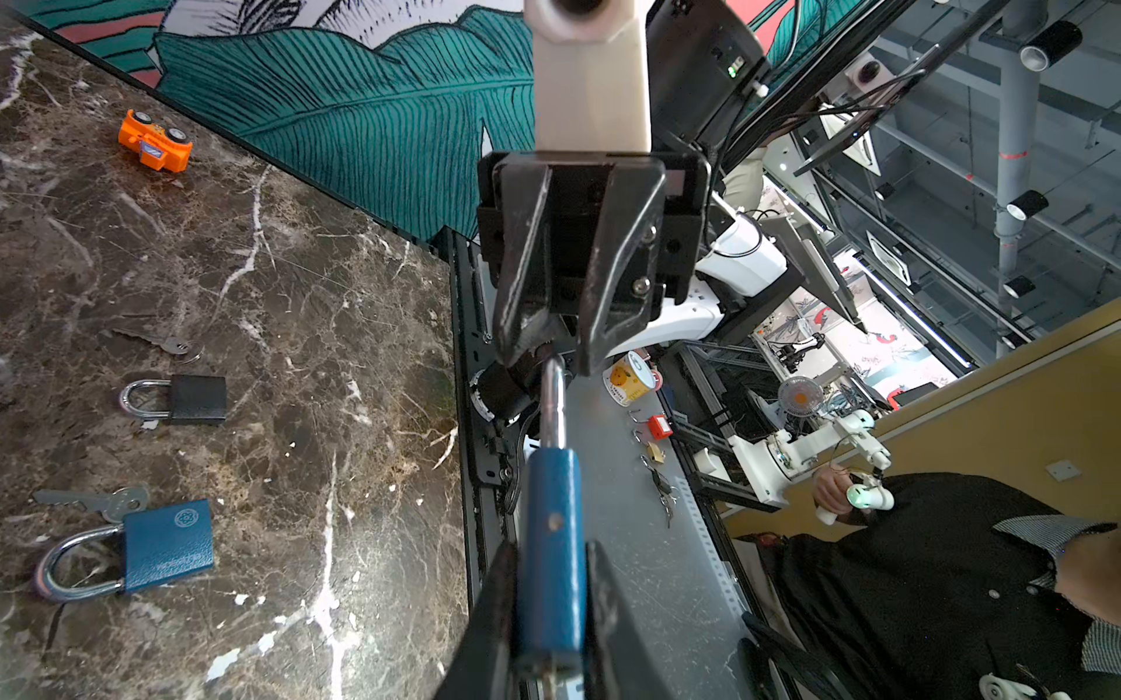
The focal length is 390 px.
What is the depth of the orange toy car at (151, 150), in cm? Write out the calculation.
Physical size ≈ 3.5 cm
Edge pixels: (145, 165), (163, 126)
Size in pixels = √((163 − 145)² + (165 − 126)²) = 43 px
Depth = focal length × physical size / size in pixels = 390 × 3.5 / 43 = 31.7 cm
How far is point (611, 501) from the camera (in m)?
0.533
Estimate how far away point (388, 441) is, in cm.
35.3
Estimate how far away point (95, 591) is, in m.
0.188
